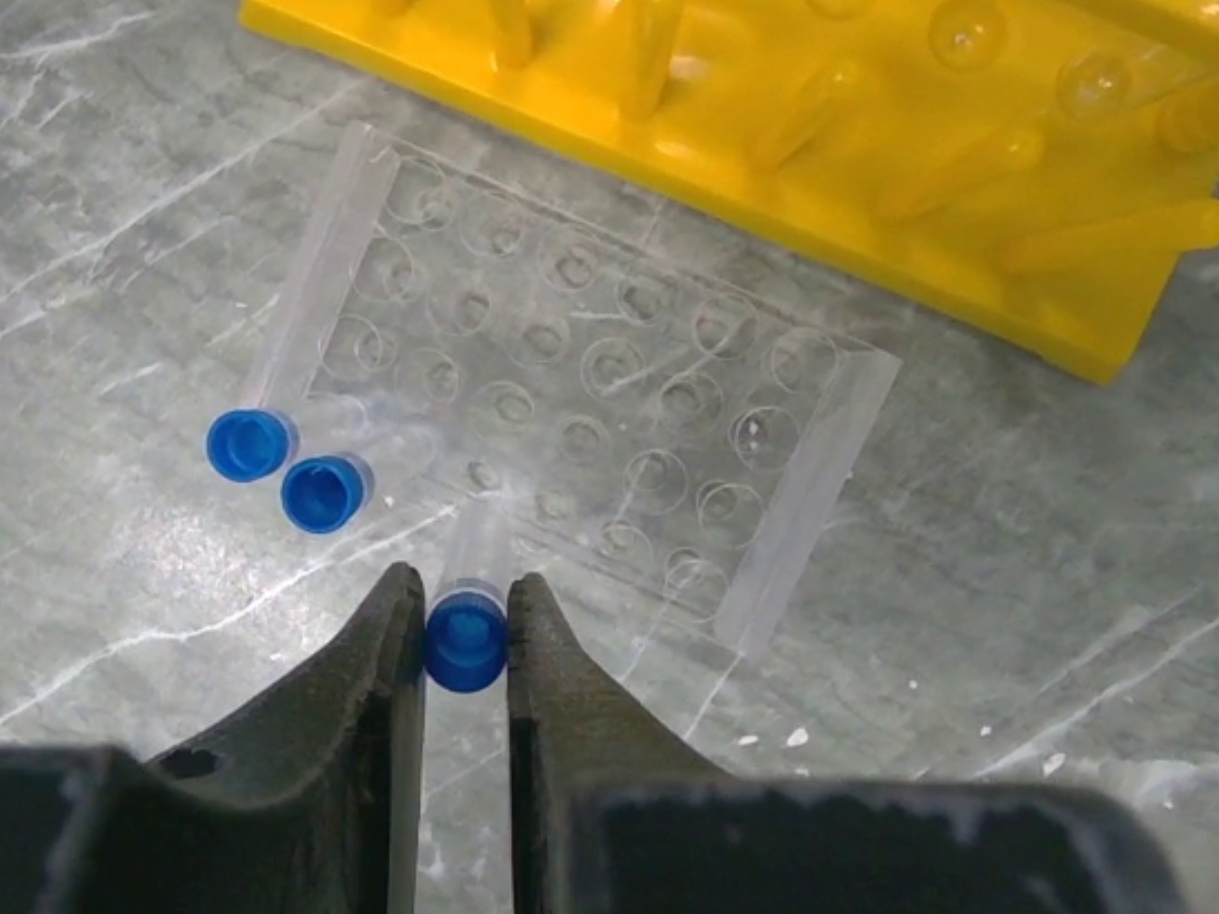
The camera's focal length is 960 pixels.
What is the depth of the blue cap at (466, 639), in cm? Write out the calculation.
Real size ≈ 1.3 cm
Edge pixels: (466, 592), (466, 692)
Size in pixels = 692 - 592 = 100 px
Distance from the camera = focal length · real size / size in pixels = 960 · 1.3 / 100 = 12.5 cm
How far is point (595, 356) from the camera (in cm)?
24.8
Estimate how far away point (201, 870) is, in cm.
4.5
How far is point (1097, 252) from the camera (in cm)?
19.4
